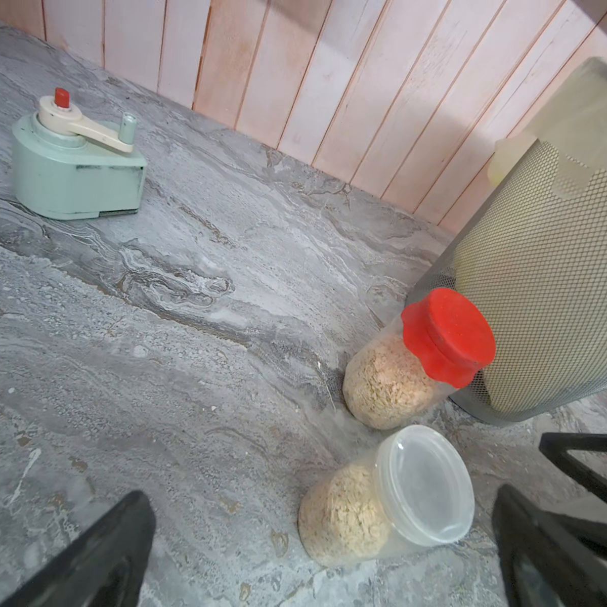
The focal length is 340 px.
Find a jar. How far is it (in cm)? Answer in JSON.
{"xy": [425, 355], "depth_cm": 24.1}
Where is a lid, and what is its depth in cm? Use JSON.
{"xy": [449, 338], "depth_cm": 23.2}
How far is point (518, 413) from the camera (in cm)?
37.2
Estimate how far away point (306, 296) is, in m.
0.375
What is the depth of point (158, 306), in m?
0.288
